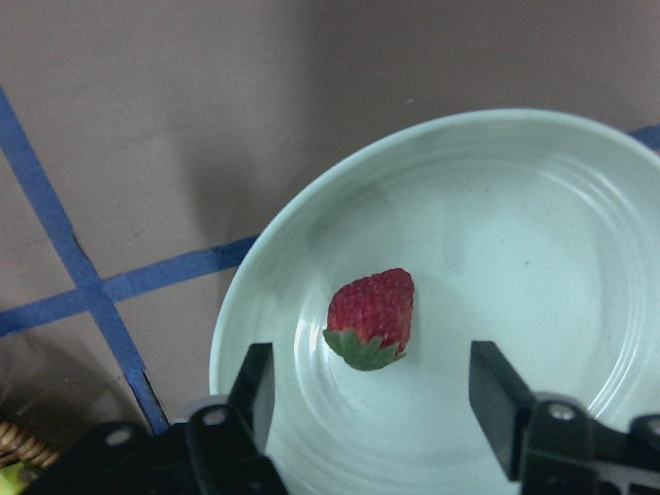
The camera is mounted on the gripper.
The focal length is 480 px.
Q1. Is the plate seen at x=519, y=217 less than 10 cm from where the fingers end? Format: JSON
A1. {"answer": true}

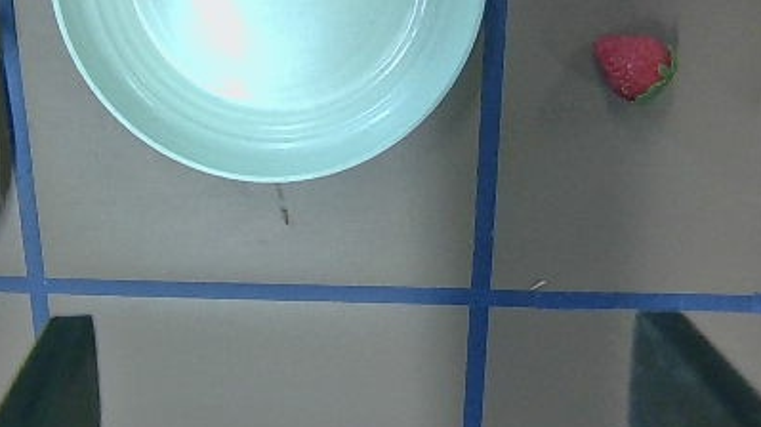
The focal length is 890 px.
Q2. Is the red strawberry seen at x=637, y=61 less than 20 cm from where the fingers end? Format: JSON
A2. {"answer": false}

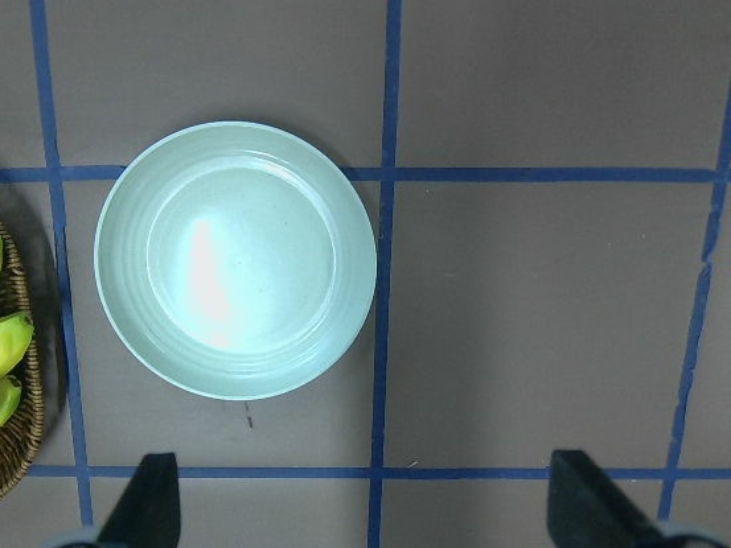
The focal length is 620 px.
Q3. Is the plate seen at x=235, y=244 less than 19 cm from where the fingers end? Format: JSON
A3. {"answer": false}

